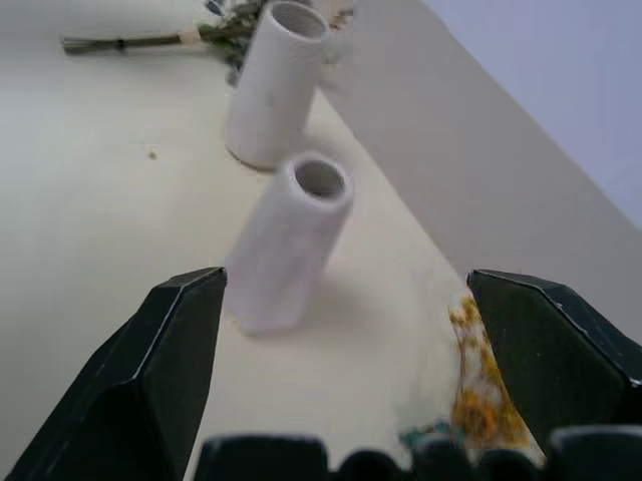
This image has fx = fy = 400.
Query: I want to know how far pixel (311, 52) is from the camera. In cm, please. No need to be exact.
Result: 32 cm.
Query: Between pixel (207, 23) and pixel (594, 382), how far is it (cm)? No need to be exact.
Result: 59 cm.
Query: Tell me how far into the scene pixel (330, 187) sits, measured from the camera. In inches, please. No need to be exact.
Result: 9 in.
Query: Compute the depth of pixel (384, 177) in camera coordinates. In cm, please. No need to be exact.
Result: 50 cm.
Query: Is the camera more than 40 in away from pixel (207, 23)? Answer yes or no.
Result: No.
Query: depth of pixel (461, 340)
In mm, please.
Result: 403 mm.
